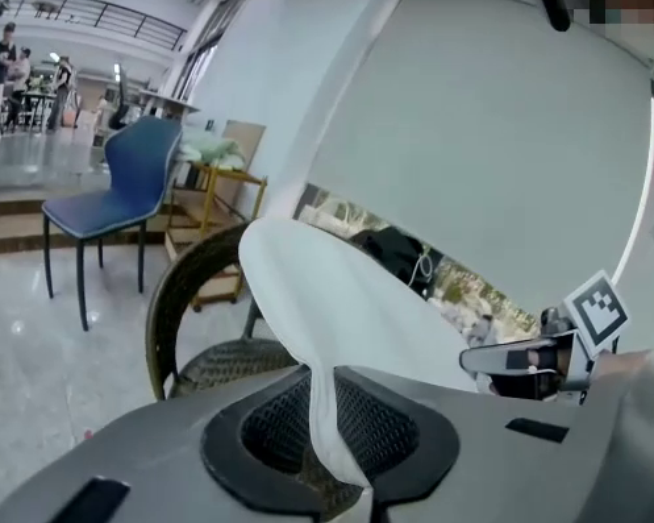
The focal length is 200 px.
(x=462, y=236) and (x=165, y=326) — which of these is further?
(x=462, y=236)

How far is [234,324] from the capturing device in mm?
893

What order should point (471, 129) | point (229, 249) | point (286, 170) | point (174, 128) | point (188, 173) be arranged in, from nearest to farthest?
point (229, 249) → point (174, 128) → point (471, 129) → point (286, 170) → point (188, 173)

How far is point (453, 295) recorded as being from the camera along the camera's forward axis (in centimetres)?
110.1

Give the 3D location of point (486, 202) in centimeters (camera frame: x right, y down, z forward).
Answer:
(69.2, -26.1, 72.2)

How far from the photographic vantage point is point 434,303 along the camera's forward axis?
2.885 feet

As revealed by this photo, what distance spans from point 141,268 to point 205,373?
2.651 feet

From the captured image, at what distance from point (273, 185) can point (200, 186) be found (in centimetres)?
93.4

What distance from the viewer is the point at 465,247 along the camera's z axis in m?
0.79

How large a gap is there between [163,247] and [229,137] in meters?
0.99

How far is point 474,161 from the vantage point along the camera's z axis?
727 millimetres

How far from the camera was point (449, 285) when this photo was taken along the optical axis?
1.10 m

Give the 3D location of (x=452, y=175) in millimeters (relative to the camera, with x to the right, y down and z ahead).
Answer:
(570, -391, 790)

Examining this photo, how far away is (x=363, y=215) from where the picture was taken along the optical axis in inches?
46.16

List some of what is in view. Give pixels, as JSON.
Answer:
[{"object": "cushion", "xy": [328, 303]}, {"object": "blue chair", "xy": [117, 183]}]

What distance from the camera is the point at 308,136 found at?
1.06 meters

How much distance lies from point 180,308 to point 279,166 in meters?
1.01

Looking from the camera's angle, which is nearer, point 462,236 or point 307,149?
point 462,236
